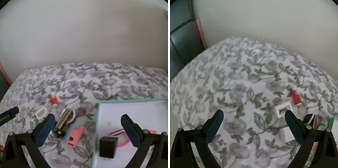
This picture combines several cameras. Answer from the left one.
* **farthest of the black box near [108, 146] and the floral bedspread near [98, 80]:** the floral bedspread
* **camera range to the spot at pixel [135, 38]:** 32.4 centimetres
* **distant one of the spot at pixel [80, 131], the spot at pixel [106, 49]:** the spot at pixel [106, 49]
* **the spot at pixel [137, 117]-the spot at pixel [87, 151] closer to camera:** the spot at pixel [87, 151]
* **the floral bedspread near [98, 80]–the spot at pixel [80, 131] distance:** 22.8 centimetres
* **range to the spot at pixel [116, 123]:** 20.3 centimetres
